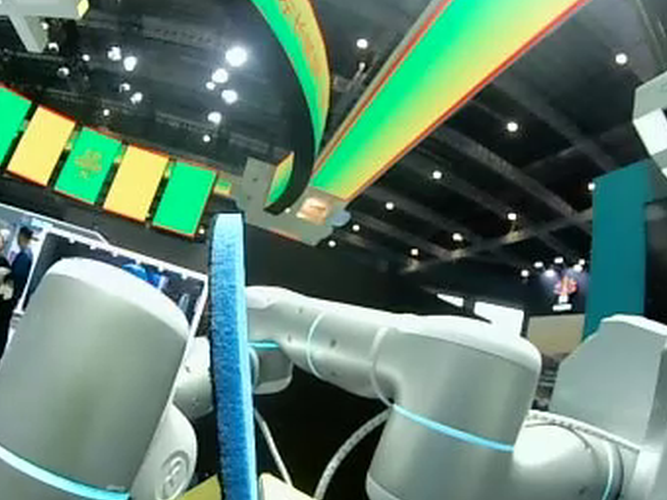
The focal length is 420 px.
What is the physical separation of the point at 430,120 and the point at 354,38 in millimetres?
1456

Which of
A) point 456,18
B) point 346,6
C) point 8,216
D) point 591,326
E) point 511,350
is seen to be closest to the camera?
point 511,350

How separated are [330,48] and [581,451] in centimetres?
573.3

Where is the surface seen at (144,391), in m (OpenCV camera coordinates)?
(-0.093, 0.068, 0.181)

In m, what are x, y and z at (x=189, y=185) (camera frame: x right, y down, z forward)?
(-2.434, -1.176, 6.844)

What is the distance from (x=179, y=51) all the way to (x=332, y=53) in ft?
7.09

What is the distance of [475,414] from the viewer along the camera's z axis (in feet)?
0.97

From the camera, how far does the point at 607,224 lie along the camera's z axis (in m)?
2.25

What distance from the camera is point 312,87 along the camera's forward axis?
5.07 meters

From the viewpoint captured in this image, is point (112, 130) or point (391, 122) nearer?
point (391, 122)

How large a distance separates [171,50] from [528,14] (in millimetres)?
4655

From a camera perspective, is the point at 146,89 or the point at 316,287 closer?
the point at 316,287

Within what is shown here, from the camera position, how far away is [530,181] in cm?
634.6

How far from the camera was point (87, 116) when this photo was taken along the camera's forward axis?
6.28 meters

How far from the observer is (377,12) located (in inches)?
177.84

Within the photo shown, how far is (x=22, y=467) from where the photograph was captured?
0.422ft

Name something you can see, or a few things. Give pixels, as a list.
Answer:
- insole (230, 448)

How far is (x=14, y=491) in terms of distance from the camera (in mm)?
122
